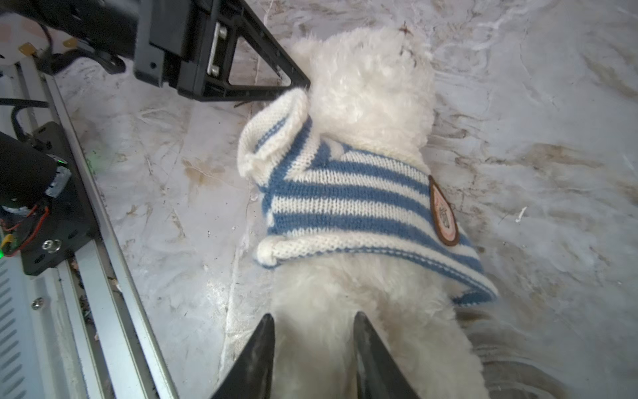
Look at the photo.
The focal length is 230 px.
Query: Would the hand remain short of the metal rail at (103, 224) following a 20 centimeters forward move along its axis?
Result: no
Query: What direction, left or right, puts the gripper in line with the shirt at (338, 193)? Use a full sentence.
Result: To line up with the shirt at (338, 193), the gripper must shift right.
Query: Homework: given the wrist camera view, must the robot's hand move up or down to point directly at the shirt at (338, 193)? Use a full sentence.
Result: In the wrist camera image, pointing straight at the shirt at (338, 193) requires the gripper to move up.
Query: Is the metal rail at (103, 224) to your left, gripper-wise?
Result: yes
Query: How far does the hand need to go straight ahead to be even with the shirt at (338, 193)? Use a full sentence.
Result: Counting only the direction the gripper points, the shirt at (338, 193) is ahead of the jaw tips by 3.8 centimeters.
